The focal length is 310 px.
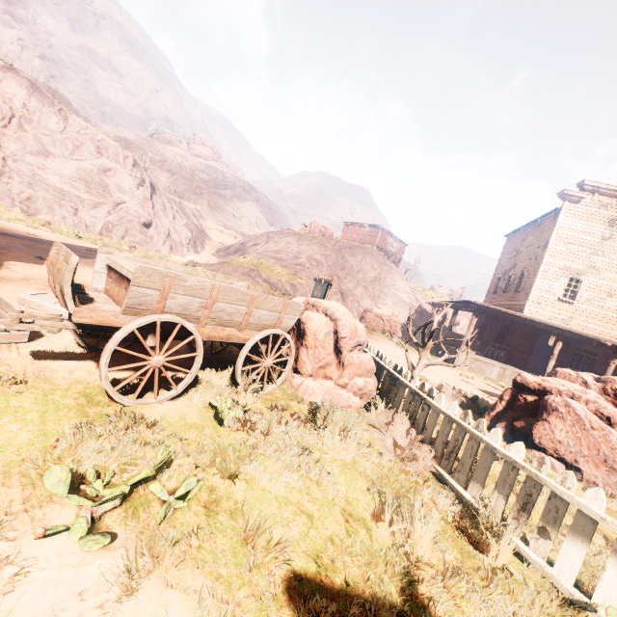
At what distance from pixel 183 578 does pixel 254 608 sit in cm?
47

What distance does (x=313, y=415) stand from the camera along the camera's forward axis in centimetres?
471

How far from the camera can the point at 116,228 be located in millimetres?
27609

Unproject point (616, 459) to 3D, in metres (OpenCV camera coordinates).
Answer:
(5.50, 2.69, 5.51)

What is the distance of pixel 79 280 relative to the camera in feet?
29.5

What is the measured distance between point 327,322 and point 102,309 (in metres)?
3.40

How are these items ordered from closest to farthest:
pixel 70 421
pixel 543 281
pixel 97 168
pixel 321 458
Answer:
1. pixel 70 421
2. pixel 321 458
3. pixel 543 281
4. pixel 97 168

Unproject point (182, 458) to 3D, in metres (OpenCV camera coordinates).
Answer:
(-1.21, 1.45, 2.97)

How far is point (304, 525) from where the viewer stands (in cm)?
264

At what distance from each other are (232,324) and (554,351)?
17963mm

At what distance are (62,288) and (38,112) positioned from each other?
38.9 m

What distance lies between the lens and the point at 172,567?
1.97 metres

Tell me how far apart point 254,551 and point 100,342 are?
4340 mm

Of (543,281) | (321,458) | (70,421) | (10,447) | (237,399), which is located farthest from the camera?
(543,281)

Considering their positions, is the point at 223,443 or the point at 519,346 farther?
the point at 519,346

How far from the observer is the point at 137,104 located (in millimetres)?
79188

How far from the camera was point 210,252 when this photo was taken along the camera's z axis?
40688 mm

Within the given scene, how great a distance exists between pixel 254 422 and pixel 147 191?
36112 mm

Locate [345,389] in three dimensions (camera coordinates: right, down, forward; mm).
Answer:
(692, 1519, 5754)

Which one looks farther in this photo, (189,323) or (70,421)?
(189,323)

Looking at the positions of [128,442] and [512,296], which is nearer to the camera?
[128,442]

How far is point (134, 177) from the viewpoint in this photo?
31453 millimetres

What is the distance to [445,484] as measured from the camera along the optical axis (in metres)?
3.93
